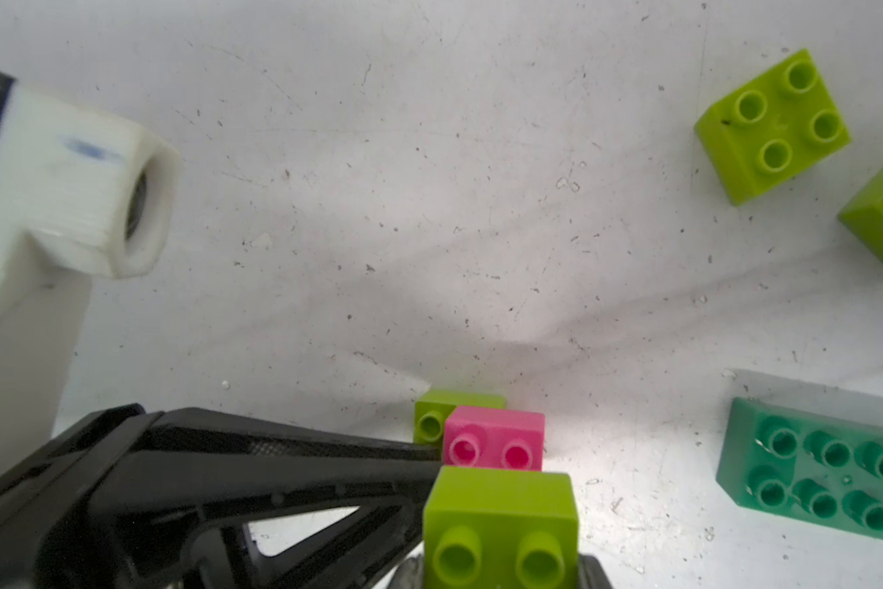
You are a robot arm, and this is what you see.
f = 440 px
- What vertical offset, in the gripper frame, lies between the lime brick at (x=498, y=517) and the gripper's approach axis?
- 0.6 in up
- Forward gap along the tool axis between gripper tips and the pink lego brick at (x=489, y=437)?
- 1.8 in
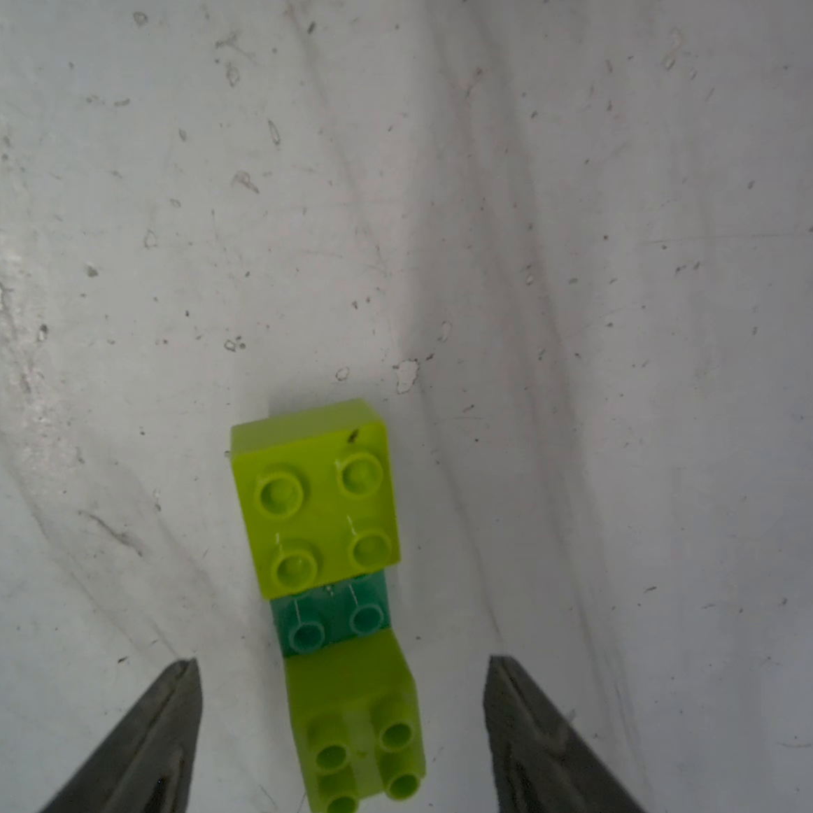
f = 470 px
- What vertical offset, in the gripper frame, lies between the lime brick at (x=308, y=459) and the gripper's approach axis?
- 1.6 in up
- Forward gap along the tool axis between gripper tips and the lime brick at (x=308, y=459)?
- 0.7 in
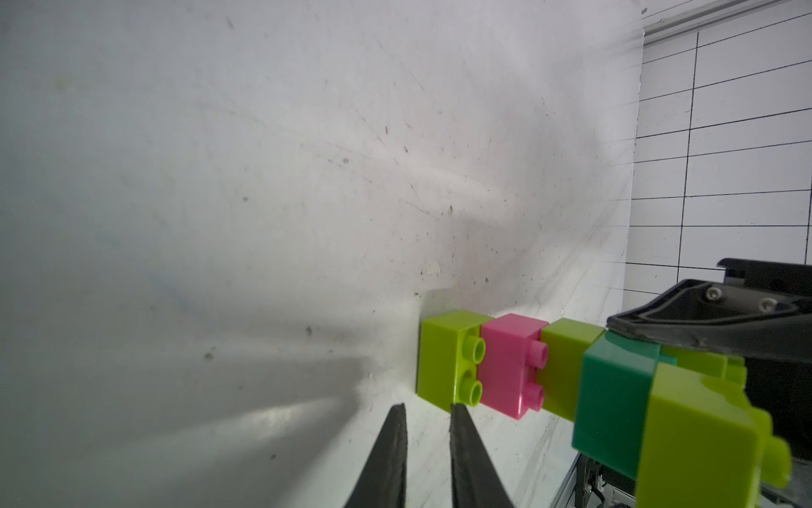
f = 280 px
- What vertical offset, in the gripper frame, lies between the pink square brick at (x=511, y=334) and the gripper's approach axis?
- 0.5 in up
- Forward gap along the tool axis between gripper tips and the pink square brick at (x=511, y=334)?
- 0.9 in
